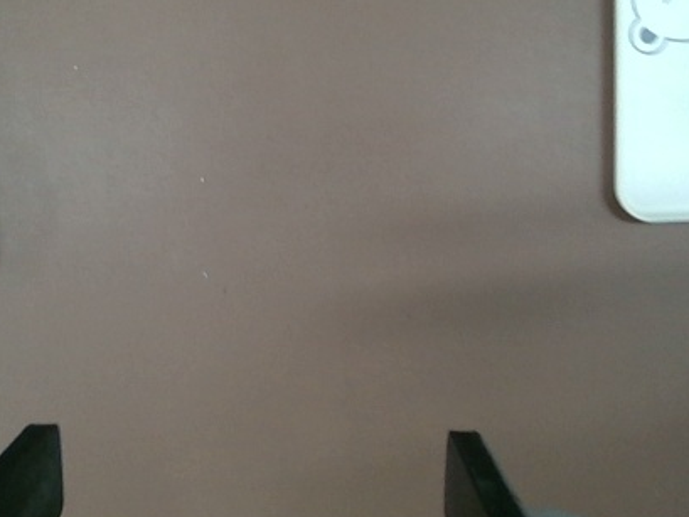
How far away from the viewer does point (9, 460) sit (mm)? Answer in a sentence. The depth is 128 mm.
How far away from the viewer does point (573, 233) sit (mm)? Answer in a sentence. The depth is 627 mm.
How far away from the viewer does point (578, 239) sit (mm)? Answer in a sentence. The depth is 628 mm.
